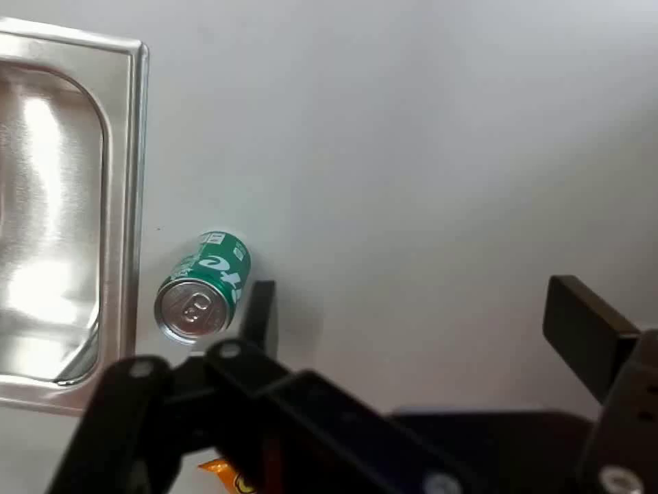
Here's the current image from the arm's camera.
Query: From the camera's point of view, which is nearer: the spot at pixel (252, 262) or the spot at pixel (133, 41)?
Result: spot at pixel (133, 41)
Query: ok so the spot at pixel (81, 329) and the spot at pixel (243, 251), which one is further away from the camera in this shot
Result: spot at pixel (81, 329)
Query: Which one's nearer, the steel sink located at (123, 205) or the spot at pixel (44, 251)?
Result: steel sink located at (123, 205)
Query: Check whether the distance from the camera to the spot at pixel (237, 222) exceeds 0.25 meters.
Result: yes
Query: How much distance separates the camera from the spot at pixel (321, 456) in m? Digits only.
Result: 0.082
